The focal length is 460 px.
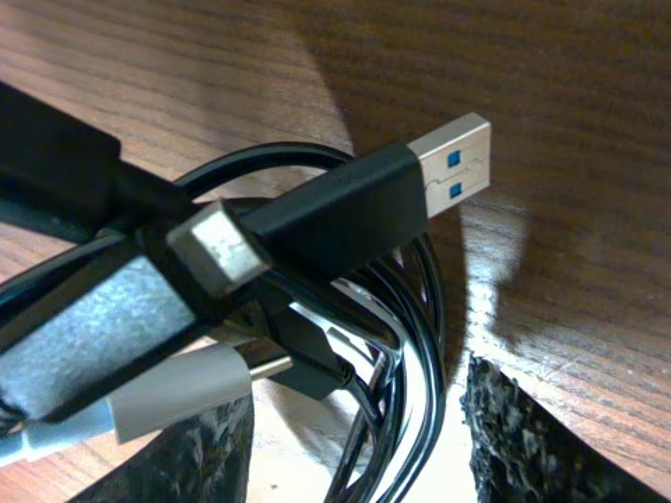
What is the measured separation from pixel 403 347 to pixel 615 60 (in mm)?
69

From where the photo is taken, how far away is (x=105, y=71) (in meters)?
0.122

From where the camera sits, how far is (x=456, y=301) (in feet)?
0.347

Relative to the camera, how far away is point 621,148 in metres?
0.082

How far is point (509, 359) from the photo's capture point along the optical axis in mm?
106

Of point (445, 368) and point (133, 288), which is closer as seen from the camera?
point (133, 288)

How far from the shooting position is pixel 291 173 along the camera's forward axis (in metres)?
0.110

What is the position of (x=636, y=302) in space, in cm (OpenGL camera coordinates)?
(6.1, -1.0, -9.0)

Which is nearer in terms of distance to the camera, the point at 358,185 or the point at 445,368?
the point at 358,185

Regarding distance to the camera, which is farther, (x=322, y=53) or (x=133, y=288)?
(x=322, y=53)

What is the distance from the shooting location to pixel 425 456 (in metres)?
0.112

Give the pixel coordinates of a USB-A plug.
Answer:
(452, 159)

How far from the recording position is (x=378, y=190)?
2.72 inches

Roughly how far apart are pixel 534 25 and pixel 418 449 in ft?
0.317

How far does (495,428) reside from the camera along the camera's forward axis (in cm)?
7.3

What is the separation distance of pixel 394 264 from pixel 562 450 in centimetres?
4.8

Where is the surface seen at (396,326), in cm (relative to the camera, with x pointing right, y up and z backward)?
(1.3, -1.6, -9.9)
